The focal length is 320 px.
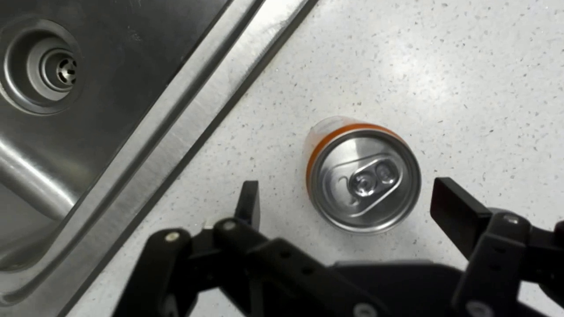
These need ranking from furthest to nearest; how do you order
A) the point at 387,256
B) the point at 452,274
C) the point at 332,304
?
the point at 387,256
the point at 452,274
the point at 332,304

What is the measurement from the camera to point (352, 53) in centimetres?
25.4

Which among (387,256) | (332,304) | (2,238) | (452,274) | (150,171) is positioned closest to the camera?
(332,304)

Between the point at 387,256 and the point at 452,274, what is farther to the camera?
the point at 387,256

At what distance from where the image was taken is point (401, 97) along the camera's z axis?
0.852 ft

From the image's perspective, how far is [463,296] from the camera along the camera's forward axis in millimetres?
74

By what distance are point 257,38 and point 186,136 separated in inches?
3.55

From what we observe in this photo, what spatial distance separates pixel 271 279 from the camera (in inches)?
3.45

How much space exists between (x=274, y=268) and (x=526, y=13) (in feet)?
0.932

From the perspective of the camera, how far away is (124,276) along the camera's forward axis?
28.5 cm

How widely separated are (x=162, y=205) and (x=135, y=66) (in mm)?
198

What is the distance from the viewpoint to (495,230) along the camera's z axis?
112 mm

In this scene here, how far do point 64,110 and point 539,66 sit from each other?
0.490 m

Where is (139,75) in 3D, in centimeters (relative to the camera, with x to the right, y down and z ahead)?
(-17.2, -10.0, 38.2)

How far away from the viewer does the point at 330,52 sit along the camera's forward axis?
254mm

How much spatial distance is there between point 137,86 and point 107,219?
186 mm

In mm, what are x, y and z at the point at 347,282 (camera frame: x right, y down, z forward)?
(15, 30, 79)

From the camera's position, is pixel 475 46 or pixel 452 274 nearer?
pixel 452 274

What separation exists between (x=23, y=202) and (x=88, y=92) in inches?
6.14

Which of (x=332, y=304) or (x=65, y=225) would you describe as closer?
(x=332, y=304)

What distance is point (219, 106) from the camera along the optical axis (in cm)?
24.2

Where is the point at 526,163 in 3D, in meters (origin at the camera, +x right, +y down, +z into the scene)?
(0.199, 0.003, 0.266)

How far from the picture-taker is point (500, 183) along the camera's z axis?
10.61 inches
